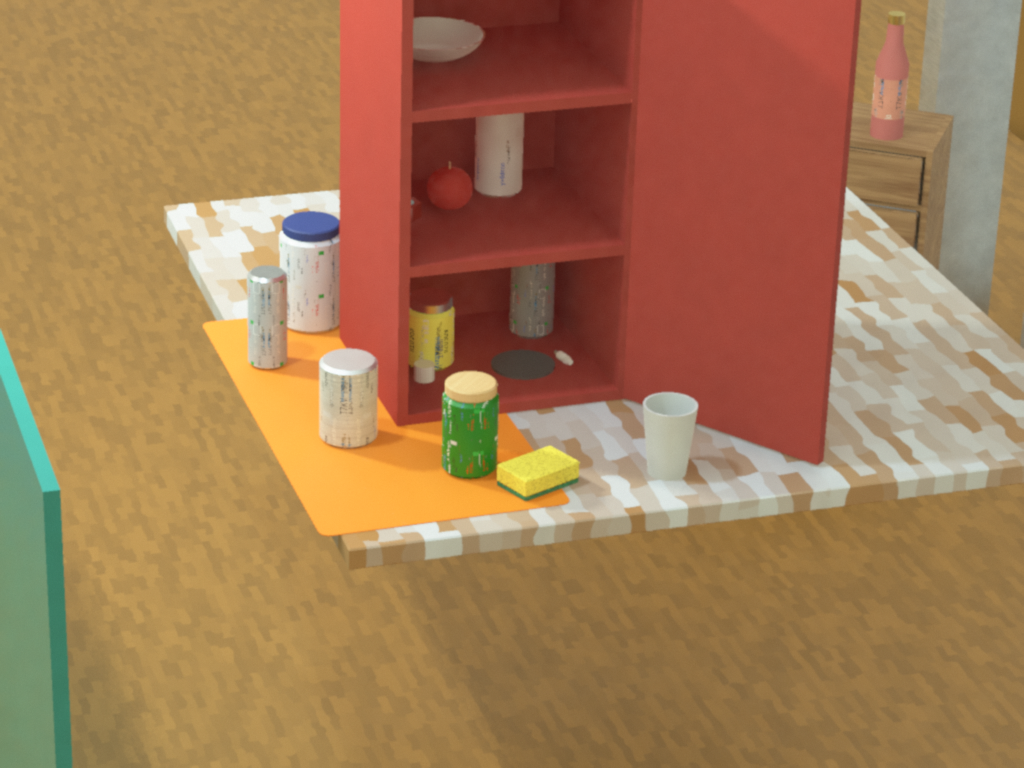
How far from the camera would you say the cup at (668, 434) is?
3.64 meters
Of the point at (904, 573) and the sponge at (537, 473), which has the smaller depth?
the sponge at (537, 473)
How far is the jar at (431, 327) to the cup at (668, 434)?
0.40 meters
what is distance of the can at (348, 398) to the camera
3.69 meters
